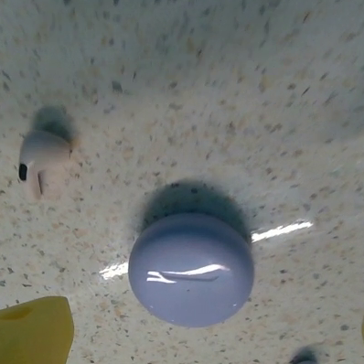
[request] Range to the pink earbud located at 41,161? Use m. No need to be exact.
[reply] Approximately 0.12 meters.
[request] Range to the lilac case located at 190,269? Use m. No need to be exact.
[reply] Approximately 0.13 meters.
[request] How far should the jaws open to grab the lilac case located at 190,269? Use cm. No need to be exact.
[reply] Approximately 5 centimeters.
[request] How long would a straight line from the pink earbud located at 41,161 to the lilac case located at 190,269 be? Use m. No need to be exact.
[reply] Approximately 0.06 meters.
